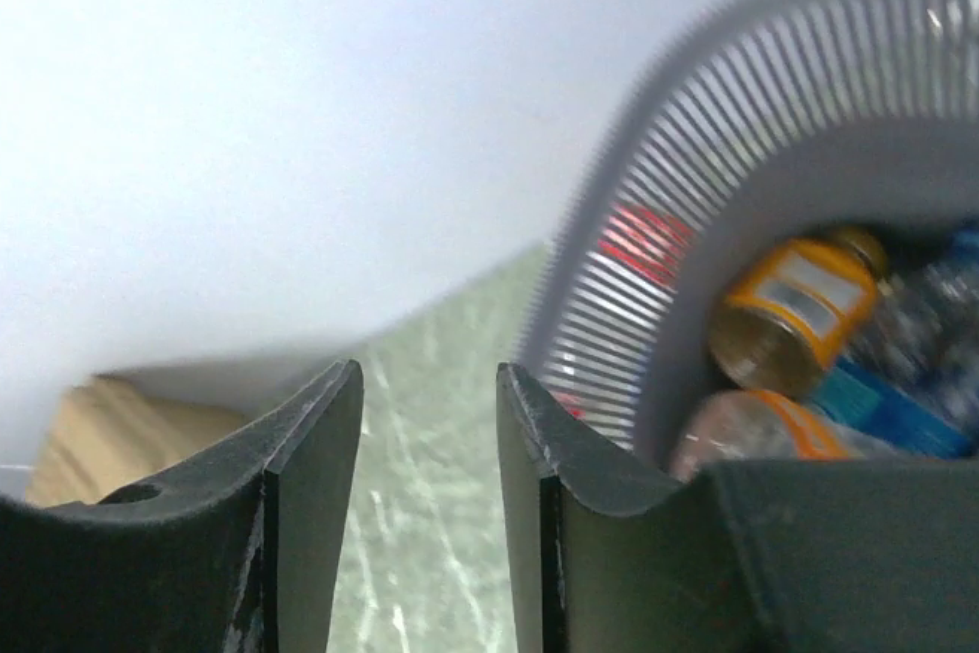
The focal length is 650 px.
jaws right of the bottle near (796, 306)? (yes/no)
Answer:
No
Will moving the gripper forward by 10 inches overshoot the bottle near (796, 306) at the fingertips? (yes/no)
Answer:
Yes
